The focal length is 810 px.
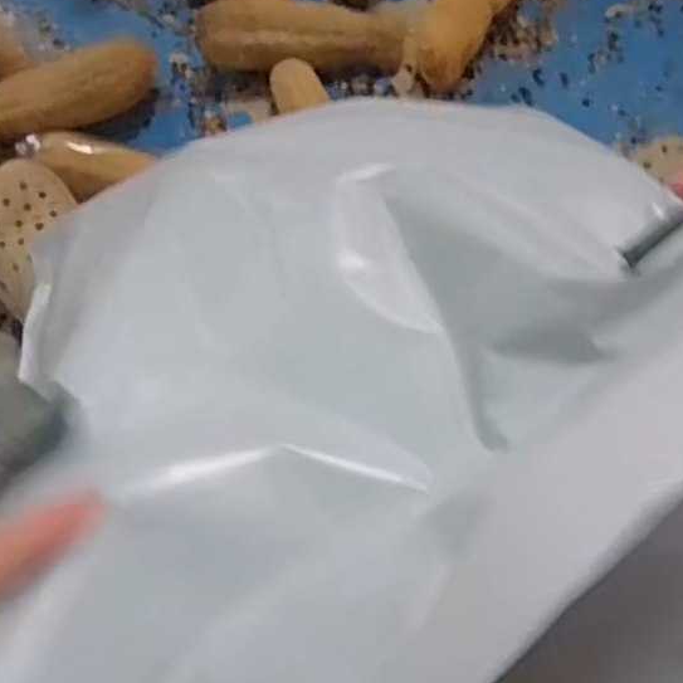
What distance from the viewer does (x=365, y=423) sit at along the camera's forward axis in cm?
29.1

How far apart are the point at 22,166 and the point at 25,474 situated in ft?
2.116

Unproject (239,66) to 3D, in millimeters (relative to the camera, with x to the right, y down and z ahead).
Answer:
(-121, -333, 966)

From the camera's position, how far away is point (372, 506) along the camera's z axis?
268mm

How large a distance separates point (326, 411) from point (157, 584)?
0.265ft

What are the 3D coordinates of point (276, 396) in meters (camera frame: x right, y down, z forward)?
(-0.023, 0.020, 0.304)

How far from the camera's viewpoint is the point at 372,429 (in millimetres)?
288

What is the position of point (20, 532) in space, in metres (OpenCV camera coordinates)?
(-0.097, 0.057, 0.259)

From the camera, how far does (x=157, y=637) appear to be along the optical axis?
0.248 m

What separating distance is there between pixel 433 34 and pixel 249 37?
0.709 ft

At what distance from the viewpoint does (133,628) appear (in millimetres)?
249

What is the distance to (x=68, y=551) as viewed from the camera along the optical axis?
0.843ft

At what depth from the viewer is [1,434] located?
0.874 feet

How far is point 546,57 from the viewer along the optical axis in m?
0.973

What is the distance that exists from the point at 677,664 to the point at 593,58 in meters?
0.912

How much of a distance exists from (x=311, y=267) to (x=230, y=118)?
0.710 meters

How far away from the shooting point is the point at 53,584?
9.92 inches
